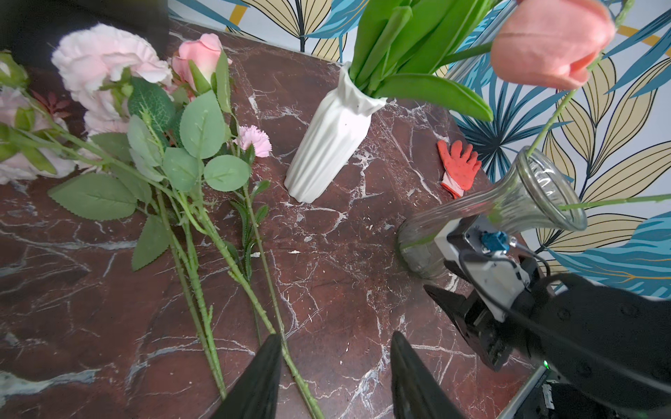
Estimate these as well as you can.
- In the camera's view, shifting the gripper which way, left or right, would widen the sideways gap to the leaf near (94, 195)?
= right
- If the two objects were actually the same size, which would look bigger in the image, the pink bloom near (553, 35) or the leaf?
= the pink bloom
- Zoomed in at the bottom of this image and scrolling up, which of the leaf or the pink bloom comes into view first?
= the leaf
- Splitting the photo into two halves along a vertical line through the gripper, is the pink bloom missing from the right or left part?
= left
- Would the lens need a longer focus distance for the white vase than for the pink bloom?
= yes
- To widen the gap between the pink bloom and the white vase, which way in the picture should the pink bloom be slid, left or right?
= right
